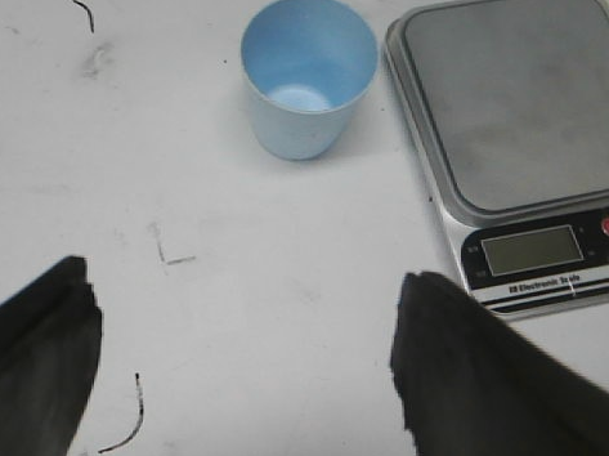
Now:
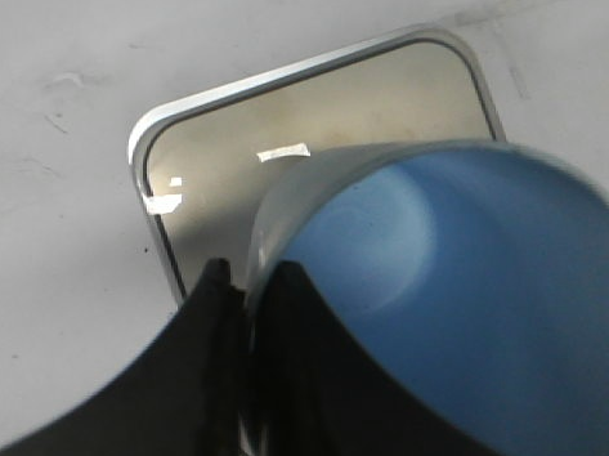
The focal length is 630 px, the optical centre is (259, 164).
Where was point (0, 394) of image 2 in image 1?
[284, 180]
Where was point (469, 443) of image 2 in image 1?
on the gripper
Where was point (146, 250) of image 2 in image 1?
[383, 109]
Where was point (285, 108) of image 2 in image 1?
[489, 10]
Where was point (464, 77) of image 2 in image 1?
[597, 10]
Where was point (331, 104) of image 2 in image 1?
[517, 11]
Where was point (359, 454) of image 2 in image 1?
on the gripper
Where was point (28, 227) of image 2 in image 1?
[311, 87]
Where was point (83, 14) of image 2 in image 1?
out of view
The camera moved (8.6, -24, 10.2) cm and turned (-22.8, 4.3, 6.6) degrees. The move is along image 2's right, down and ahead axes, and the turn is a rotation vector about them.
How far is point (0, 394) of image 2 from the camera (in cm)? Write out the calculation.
In image 1: (284, 180)
Lens distortion: small
With the camera's turn undone = (284, 180) rotated by (22.8, -4.3, -6.6) degrees = (223, -82)
Shift in y = -82 - 394 = -476 px
Pixels from centre = -82 - 164 = -246 px
Depth = (focal length · move down - pixels from centre · move ahead) / shift = (630 · (-24) - (-246) · 10.2) / (-476) = (-15120 - (-2509.2)) / (-476) = -12610.8 / (-476) = 26.5 cm
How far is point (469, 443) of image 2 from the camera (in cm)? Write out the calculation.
In image 1: it moves with the camera, so can't triangulate
Depth ≈ 6.8 cm
